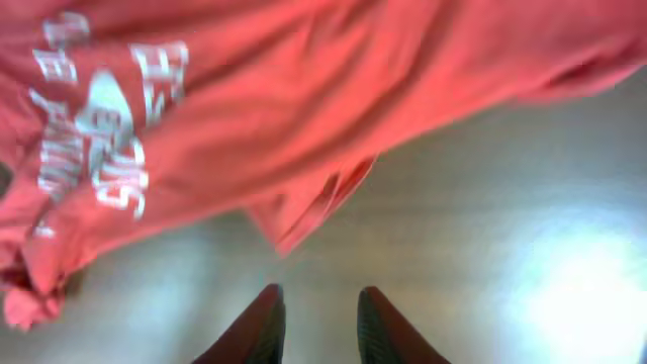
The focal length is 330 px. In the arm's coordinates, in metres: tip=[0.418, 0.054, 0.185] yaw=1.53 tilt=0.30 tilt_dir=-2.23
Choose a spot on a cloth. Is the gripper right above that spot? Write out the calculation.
Cloth: pixel (253, 111)
Where the gripper would land: (378, 166)
Error right in the picture ≈ -0.114 m
Error up in the picture ≈ 0.043 m
Picture right, in the arm's axes = (cos(yaw), sin(yaw)) = (cos(1.53), sin(1.53)) = (0.041, 0.999)
Picture up, in the arm's axes = (-sin(yaw), cos(yaw)) = (-0.999, 0.041)
Move = error right × picture right + error up × picture up = -0.114 × (0.041, 0.999) + 0.043 × (-0.999, 0.041) = (-0.048, -0.112) m
Target = tip + move = (0.418, 0.054) + (-0.048, -0.112) = (0.370, -0.058) m
Length of the move = √((-0.048)² + (-0.112)²) = 0.122 m
Lined up (within 0.02 m)? 0.122 ≥ 0.02, so no
